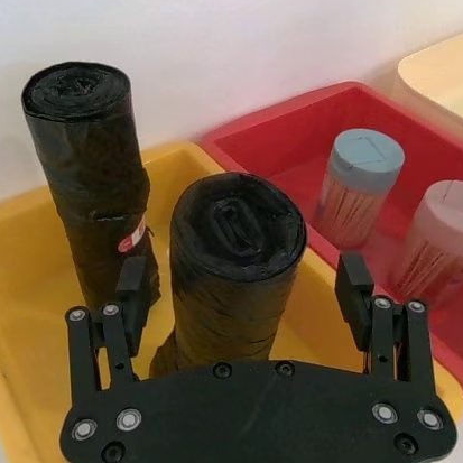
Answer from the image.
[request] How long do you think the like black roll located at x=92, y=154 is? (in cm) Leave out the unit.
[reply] 12.3
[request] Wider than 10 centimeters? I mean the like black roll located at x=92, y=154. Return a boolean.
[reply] False
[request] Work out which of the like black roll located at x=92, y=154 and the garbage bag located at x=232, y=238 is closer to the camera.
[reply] garbage bag
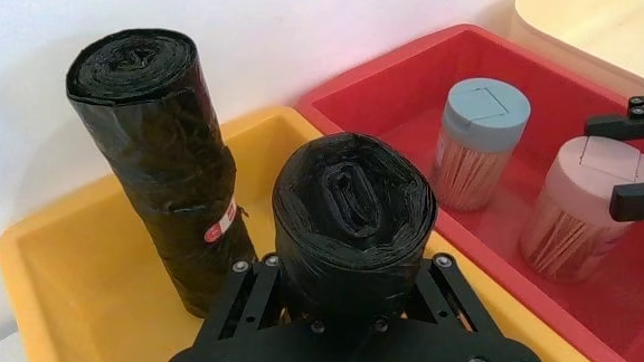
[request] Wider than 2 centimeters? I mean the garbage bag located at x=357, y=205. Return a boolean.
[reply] True
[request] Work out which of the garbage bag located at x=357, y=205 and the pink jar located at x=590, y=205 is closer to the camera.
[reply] garbage bag
